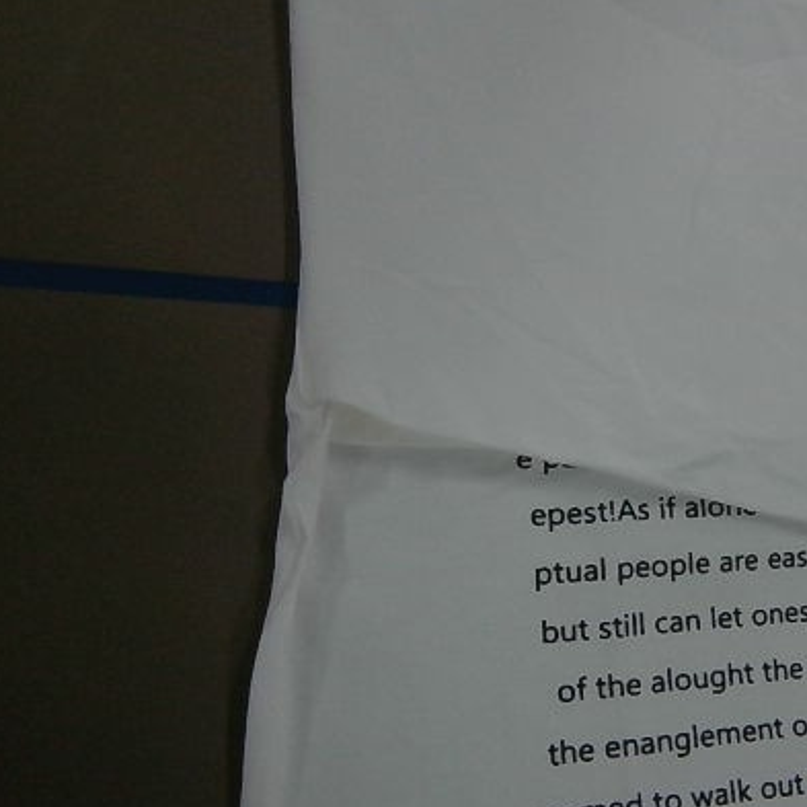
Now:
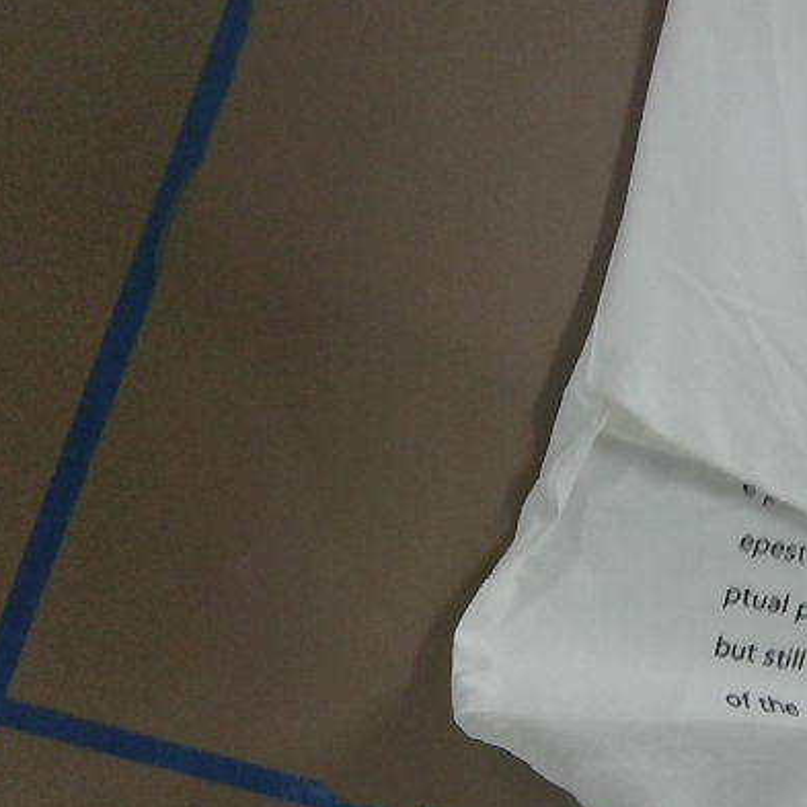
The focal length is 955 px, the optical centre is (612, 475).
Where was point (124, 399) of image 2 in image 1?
out of view
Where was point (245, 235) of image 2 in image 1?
out of view
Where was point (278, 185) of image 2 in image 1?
out of view
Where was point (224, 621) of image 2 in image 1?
out of view
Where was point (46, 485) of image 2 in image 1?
out of view
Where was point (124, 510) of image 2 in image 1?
out of view
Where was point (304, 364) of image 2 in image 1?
out of view
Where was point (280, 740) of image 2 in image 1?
out of view
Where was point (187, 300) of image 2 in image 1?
out of view
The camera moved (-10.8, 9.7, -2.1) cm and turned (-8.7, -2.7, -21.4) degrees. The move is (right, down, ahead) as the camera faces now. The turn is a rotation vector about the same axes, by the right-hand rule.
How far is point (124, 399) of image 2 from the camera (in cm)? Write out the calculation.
Match in image 1: out of view, so can't triangulate
Depth ≈ 33.3 cm
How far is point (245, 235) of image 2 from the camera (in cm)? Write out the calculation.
Match in image 1: out of view, so can't triangulate
Depth ≈ 33.8 cm
